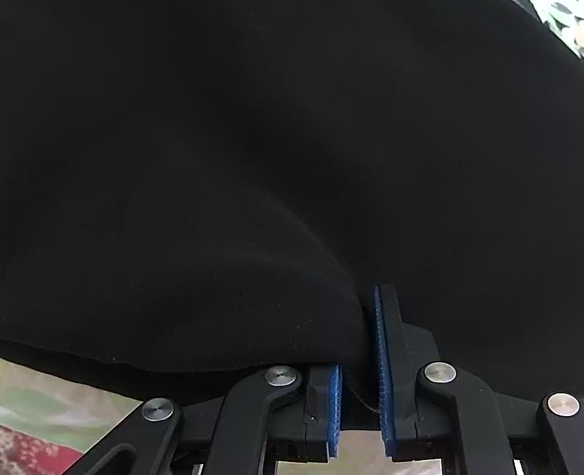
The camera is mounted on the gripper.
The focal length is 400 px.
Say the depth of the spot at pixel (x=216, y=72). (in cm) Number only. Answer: 12.7
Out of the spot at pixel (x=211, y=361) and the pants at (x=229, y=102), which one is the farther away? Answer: pants at (x=229, y=102)
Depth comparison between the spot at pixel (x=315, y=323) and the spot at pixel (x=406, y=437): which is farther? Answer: spot at pixel (x=315, y=323)
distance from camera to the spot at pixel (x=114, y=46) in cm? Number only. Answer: 12.4
